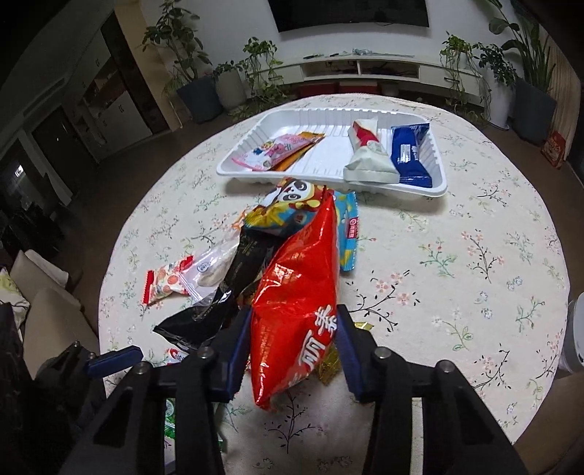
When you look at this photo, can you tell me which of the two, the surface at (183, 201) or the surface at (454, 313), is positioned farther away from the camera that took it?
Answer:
The surface at (183, 201).
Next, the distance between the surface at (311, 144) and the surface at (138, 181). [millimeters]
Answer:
Approx. 2116 millimetres.
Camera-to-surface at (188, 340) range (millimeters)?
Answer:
Approx. 148 millimetres.
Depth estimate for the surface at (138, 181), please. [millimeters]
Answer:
Approx. 1690 millimetres.
